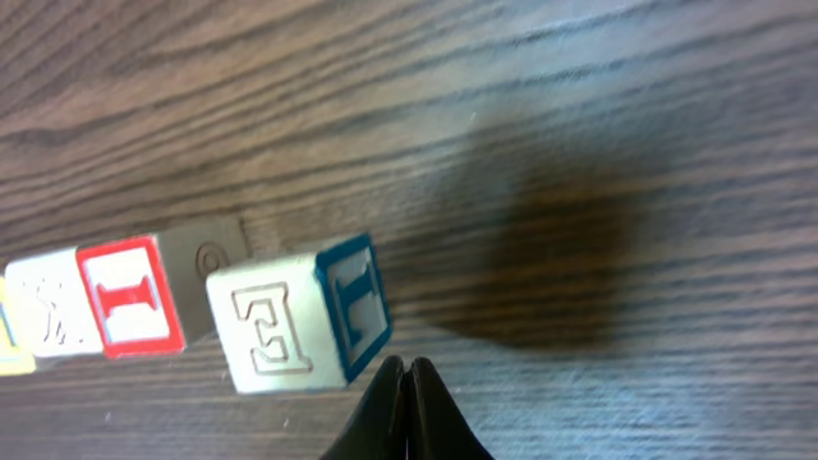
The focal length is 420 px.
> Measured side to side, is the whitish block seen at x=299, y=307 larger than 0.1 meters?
No.
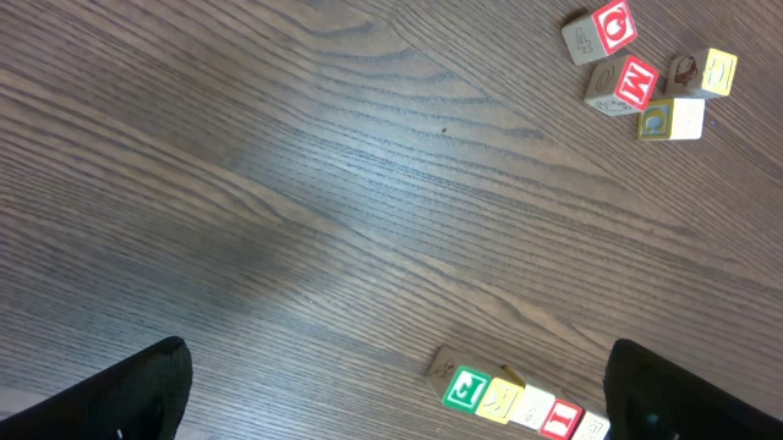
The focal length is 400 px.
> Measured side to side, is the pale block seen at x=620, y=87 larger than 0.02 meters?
Yes.
